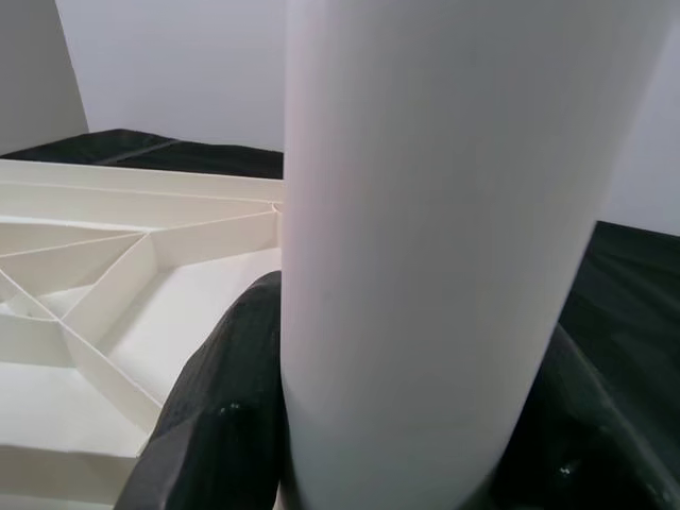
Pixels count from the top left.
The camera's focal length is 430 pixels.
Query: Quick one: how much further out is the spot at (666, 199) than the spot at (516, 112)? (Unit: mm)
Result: 394 millimeters
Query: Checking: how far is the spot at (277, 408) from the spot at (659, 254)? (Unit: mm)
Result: 531 millimeters
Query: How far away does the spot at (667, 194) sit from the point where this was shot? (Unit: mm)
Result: 437 millimeters
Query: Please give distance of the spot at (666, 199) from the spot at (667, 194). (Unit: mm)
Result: 4 millimeters
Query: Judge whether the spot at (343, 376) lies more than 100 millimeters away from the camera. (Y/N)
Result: N
